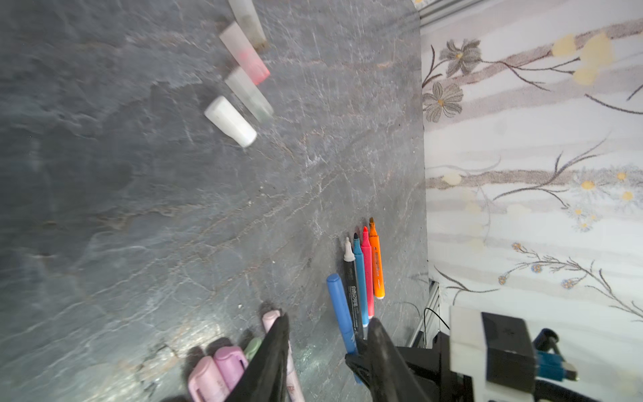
[INFO] the spot at pixel <202, 272> z-depth: 15 cm
[INFO] depth order the spot at pixel <361, 313> vs the spot at pixel <235, 143> - farther: the spot at pixel <361, 313>
[INFO] dist the spot at pixel <515, 215> to the spot at pixel <361, 313>: 53 cm
[INFO] measured depth of the spot at pixel <88, 229>: 11 cm
[INFO] the spot at pixel <432, 133> vs the spot at pixel <74, 195> closest: the spot at pixel <74, 195>
[INFO] lens-to-spot at pixel <515, 215> distance: 58 cm
